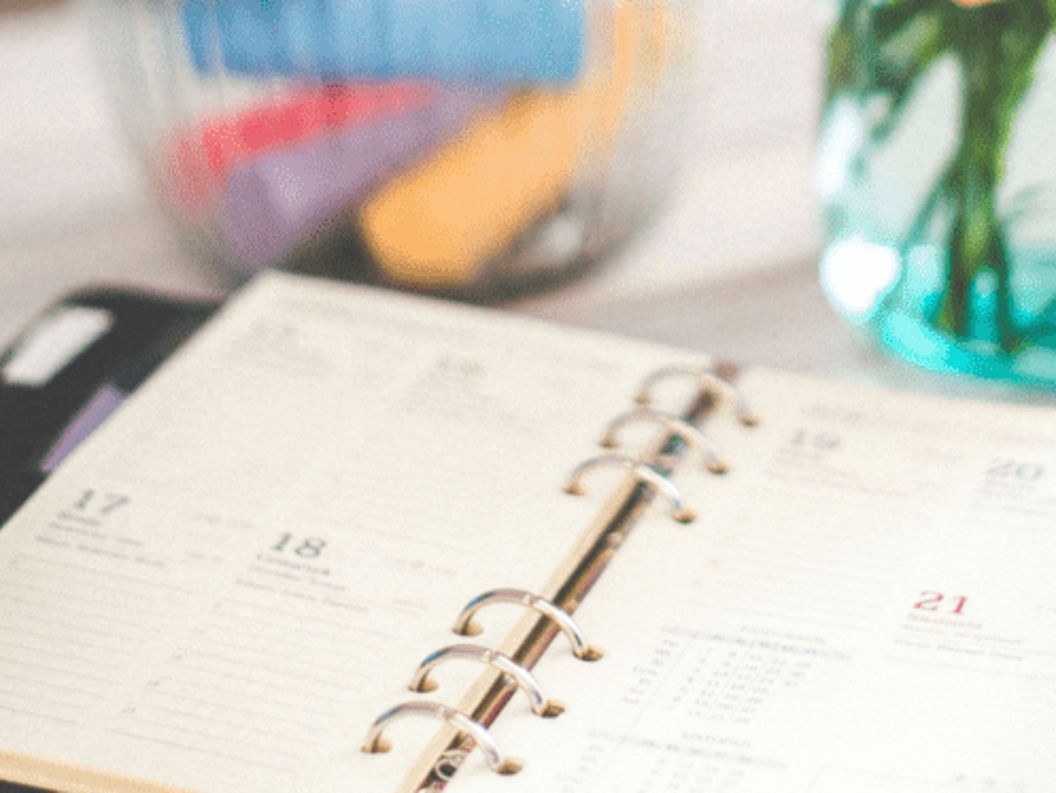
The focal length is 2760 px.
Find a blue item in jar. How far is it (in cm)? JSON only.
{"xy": [392, 32], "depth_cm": 64.3}
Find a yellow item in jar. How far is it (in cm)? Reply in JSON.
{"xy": [508, 164], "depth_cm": 65.9}
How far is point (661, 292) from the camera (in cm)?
68.0
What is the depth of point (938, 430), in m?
0.583
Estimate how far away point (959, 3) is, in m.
0.594
